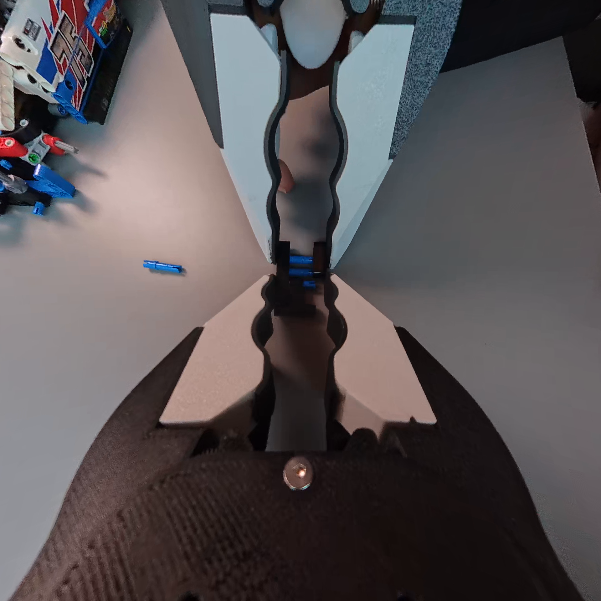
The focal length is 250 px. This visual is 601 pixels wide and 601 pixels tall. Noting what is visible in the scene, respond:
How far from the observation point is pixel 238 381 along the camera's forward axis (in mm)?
73

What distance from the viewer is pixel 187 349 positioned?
0.084 m

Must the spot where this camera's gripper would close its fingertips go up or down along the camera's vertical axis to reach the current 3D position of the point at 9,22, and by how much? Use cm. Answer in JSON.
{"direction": "up", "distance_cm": 15.5}

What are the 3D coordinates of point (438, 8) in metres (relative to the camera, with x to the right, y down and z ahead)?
(0.045, -0.096, 0.083)

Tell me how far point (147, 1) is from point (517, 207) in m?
0.344

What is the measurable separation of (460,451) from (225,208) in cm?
17.4

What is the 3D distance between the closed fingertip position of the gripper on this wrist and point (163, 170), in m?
0.131

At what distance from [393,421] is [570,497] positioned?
13.9 cm

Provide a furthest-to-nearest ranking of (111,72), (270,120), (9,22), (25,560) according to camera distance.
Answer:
(111,72), (9,22), (25,560), (270,120)

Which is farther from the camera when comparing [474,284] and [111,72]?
[111,72]

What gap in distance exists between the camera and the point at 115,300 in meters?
0.163

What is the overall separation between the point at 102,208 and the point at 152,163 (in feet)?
0.156

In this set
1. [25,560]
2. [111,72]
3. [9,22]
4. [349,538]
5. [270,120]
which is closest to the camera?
[349,538]

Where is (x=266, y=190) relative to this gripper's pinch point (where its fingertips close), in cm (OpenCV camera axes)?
(-1.6, -3.8, -3.3)

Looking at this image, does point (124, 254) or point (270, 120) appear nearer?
point (270, 120)

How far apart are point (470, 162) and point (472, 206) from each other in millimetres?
33

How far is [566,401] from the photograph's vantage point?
0.132 meters

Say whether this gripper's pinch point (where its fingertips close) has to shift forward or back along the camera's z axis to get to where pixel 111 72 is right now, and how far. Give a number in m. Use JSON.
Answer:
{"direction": "forward", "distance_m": 0.047}

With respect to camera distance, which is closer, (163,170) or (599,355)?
(599,355)

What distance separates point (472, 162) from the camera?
0.167 m

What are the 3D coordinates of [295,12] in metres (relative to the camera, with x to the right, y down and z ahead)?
(-0.002, -0.112, 0.098)

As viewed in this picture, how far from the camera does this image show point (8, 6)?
0.525 feet

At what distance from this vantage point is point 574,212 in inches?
6.09

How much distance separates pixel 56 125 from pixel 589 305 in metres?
0.385

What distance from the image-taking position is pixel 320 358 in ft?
0.481

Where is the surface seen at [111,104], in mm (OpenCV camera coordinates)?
(-149, -154, 199)

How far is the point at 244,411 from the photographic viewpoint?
2.66 inches
